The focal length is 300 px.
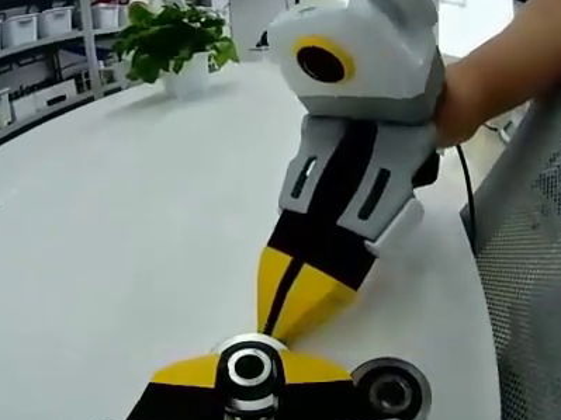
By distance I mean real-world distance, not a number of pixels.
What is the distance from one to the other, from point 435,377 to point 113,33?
299.5cm

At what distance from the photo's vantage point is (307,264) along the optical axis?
137mm

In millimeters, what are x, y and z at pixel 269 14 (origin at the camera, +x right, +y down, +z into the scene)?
(-151, -3593, 4635)

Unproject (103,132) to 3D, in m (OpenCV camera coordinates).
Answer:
(-0.379, -0.171, 0.547)

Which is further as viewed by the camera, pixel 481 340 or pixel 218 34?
pixel 218 34

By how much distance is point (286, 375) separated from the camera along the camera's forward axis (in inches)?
3.51

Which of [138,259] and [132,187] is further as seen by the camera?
[132,187]

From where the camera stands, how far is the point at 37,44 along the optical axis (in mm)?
1285

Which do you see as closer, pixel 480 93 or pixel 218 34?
pixel 480 93

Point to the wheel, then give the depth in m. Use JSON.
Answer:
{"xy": [250, 372], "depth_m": 0.117}

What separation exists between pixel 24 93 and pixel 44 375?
2.778m

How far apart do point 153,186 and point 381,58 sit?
0.911 feet

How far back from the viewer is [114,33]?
2034 mm

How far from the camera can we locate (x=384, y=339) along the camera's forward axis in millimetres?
149

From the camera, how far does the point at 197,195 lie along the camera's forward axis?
0.288m

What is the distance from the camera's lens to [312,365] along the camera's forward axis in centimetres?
9.5

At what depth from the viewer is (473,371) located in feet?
0.400

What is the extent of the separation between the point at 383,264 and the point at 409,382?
10.1 cm
